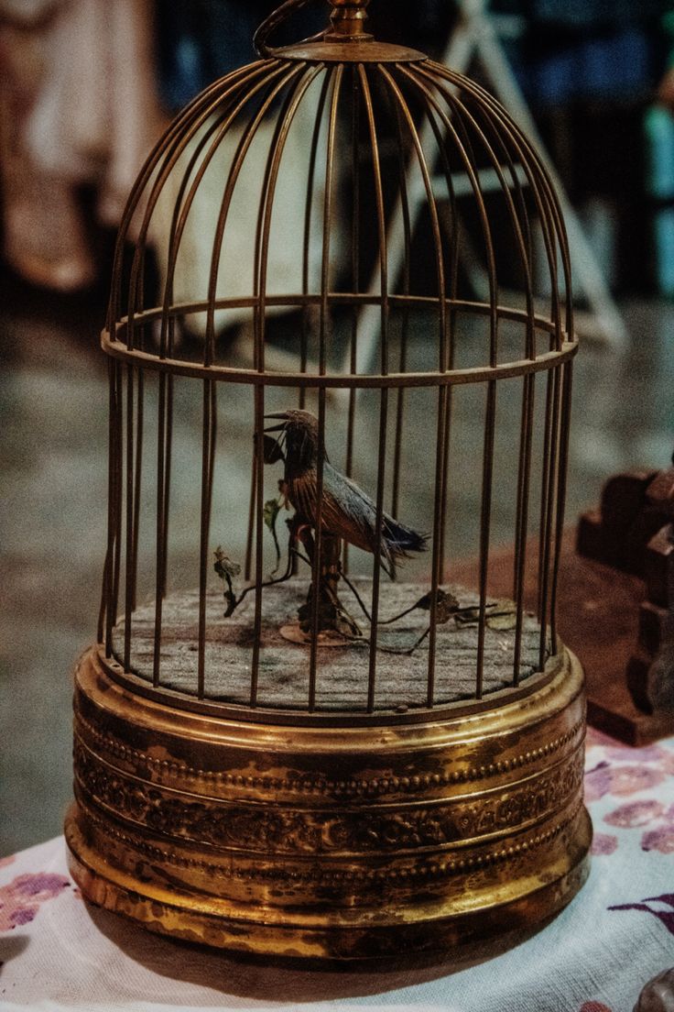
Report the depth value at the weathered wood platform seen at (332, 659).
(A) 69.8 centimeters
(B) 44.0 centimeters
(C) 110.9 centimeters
A
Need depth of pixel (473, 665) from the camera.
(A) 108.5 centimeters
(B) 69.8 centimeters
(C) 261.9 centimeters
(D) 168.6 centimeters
B
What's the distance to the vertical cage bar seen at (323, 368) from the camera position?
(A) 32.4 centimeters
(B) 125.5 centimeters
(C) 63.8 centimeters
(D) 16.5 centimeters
C
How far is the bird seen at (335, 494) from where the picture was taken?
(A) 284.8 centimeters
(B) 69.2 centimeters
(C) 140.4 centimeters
B
